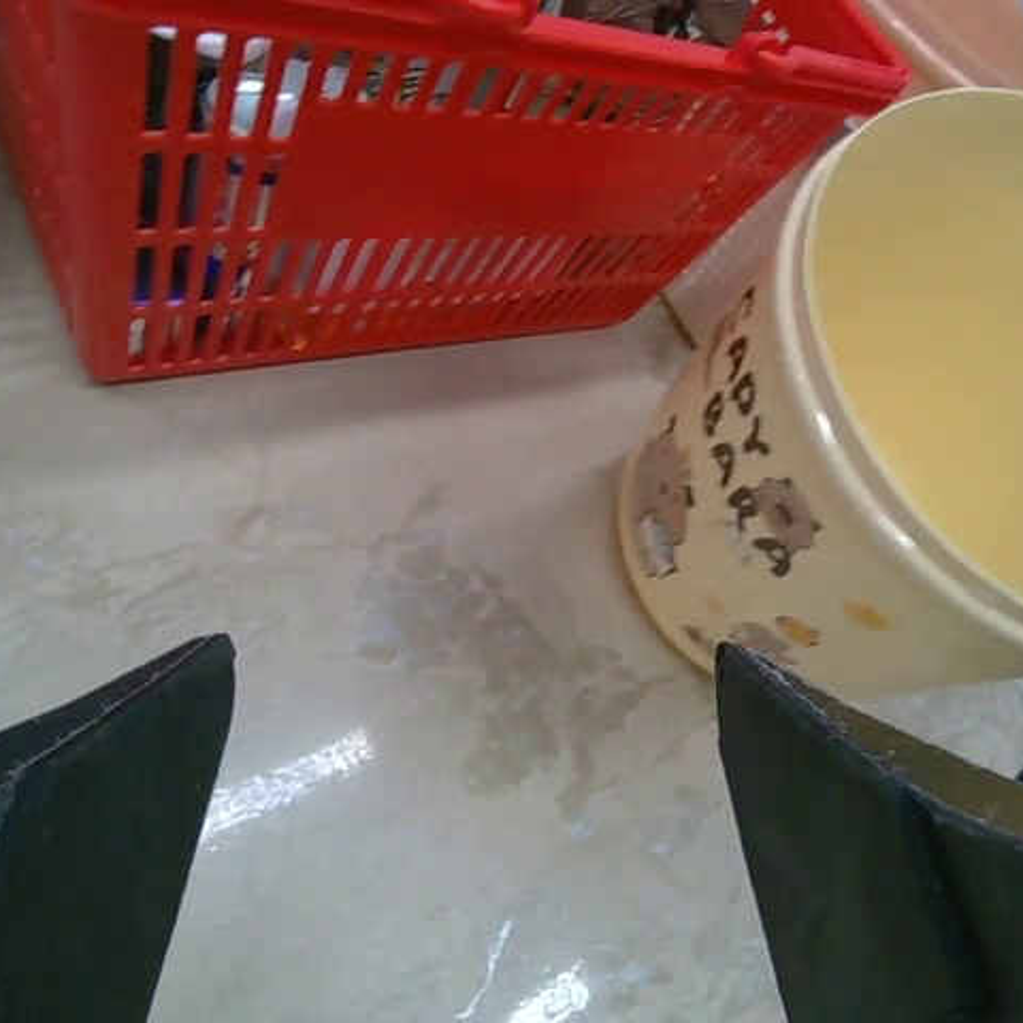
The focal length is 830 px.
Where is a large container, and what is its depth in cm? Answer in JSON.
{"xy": [994, 278], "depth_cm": 40.0}
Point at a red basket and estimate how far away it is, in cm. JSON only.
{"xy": [529, 190], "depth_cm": 40.6}
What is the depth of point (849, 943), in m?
0.090
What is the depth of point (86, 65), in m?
0.249
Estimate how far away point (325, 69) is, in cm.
28.2
